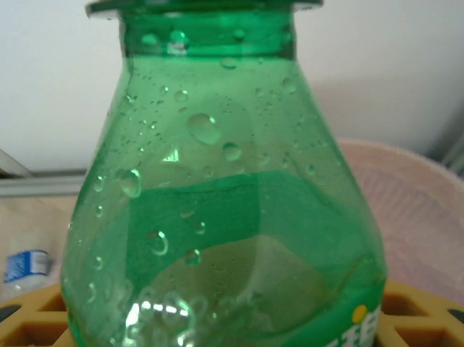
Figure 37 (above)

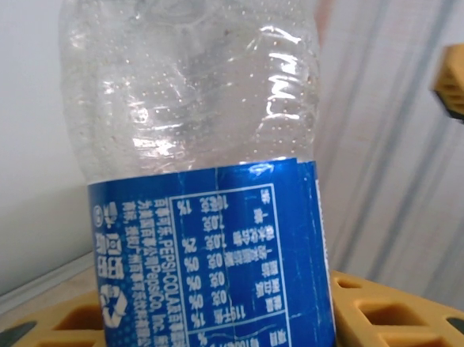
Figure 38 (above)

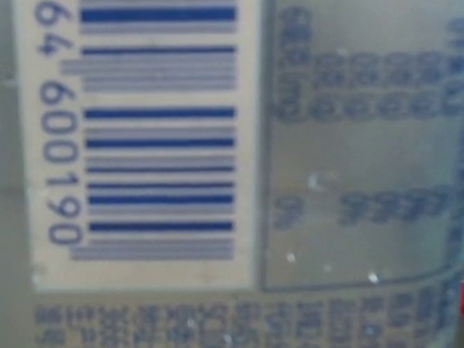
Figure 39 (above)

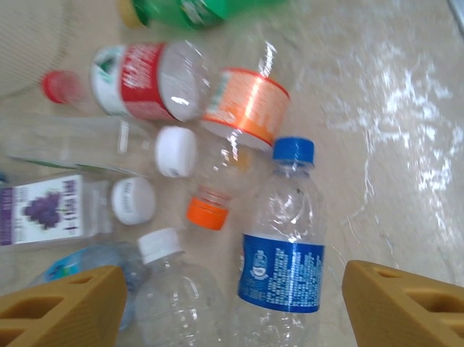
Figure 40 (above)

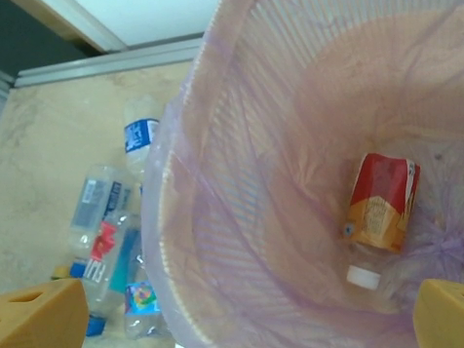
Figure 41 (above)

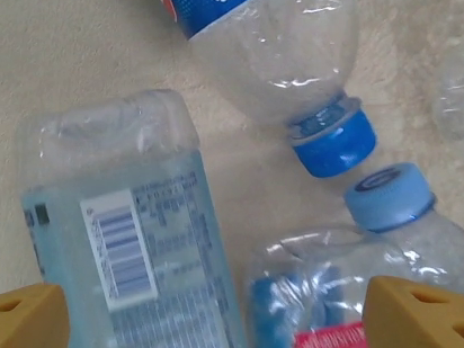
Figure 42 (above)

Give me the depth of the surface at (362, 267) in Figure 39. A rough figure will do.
5 centimetres
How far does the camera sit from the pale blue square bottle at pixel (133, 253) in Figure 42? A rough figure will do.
13 centimetres
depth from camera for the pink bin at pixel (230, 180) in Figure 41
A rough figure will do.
20 centimetres
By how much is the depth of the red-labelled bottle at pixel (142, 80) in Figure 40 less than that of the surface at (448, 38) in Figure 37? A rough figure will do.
16 centimetres
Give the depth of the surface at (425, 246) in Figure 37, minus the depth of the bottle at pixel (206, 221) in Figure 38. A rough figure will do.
15 centimetres
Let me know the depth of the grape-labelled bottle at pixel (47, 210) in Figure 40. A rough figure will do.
24 centimetres
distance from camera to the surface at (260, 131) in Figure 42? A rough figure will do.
19 centimetres
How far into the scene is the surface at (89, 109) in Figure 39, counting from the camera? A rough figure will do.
4 centimetres
